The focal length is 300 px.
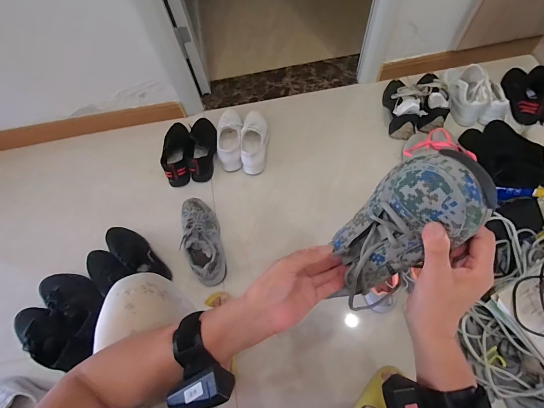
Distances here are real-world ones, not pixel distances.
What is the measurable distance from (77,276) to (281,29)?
1.244 m

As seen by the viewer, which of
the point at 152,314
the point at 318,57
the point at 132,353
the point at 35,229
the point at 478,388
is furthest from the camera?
the point at 318,57

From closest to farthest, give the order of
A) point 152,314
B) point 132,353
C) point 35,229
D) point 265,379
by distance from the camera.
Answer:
point 132,353
point 152,314
point 265,379
point 35,229

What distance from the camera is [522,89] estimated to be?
1062 mm

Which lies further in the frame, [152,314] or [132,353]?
[152,314]

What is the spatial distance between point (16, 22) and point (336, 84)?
3.222 ft

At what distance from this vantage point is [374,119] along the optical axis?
3.643ft

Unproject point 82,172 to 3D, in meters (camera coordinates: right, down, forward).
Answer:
(-0.718, -0.118, 1.158)

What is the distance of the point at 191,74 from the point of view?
1.089 meters

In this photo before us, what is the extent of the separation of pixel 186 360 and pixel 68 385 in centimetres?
12.4

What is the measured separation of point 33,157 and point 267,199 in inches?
36.09

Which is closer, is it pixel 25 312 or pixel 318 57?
pixel 25 312

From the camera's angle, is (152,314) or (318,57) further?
(318,57)

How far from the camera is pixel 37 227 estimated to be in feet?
3.633

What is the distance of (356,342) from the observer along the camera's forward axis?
0.778 m

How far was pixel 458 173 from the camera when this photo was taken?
0.792ft

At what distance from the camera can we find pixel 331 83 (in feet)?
3.972

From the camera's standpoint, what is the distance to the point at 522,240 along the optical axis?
2.699 feet

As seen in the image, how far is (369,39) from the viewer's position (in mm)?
1026

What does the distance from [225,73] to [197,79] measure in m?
0.176

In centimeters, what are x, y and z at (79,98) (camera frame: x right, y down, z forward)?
(-64.2, -35.0, 102.5)

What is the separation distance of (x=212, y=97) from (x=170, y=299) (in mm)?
996

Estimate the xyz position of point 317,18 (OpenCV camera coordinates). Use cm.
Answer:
(20.2, -81.6, 134.3)
